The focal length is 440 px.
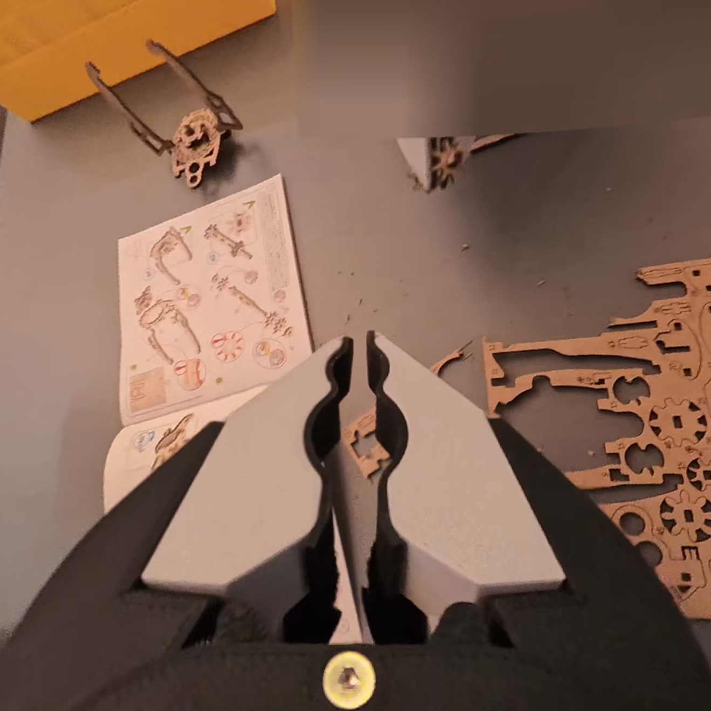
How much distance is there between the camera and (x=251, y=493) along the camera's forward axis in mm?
78

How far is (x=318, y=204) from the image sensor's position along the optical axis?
30.9 centimetres

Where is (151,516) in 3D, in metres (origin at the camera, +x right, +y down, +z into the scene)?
(-0.035, 0.028, 0.074)

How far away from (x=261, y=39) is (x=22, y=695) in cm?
44.7

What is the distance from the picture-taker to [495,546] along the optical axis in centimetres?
6.7

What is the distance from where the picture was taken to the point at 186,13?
37.0 cm

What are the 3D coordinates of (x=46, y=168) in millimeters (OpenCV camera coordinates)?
(-280, -167, 412)

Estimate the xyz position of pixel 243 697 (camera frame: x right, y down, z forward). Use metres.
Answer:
(-0.012, 0.039, 0.047)

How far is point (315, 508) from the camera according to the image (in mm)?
74

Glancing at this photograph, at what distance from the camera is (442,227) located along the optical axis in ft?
0.905

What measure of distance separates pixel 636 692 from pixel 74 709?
66 millimetres

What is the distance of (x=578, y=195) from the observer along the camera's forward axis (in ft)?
0.841

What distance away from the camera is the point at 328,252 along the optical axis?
294 millimetres

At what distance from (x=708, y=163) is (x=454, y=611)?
11.42 inches

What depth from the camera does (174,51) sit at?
397 millimetres
